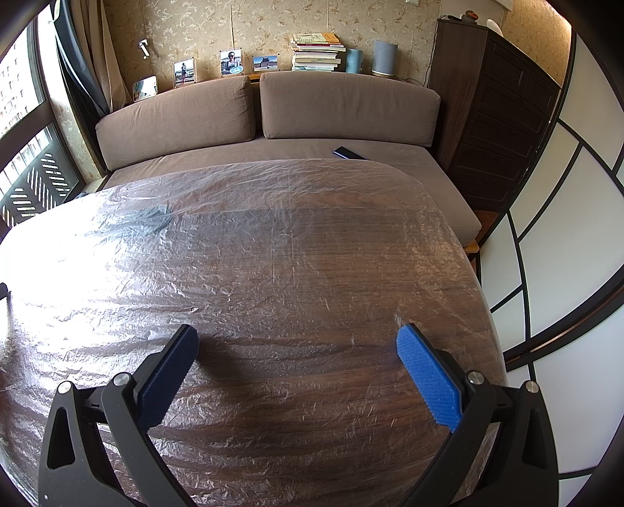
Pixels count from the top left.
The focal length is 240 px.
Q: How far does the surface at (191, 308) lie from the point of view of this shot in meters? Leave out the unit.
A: 0.117
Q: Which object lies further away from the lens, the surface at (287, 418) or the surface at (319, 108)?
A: surface at (319, 108)
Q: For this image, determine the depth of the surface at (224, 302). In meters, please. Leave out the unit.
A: 0.119
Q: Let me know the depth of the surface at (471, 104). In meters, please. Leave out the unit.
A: 0.760
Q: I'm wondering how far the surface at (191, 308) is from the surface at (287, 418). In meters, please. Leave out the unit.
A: 0.073
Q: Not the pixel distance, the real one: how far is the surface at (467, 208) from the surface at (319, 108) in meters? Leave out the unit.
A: 0.807
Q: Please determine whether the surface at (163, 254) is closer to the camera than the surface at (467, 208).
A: Yes.
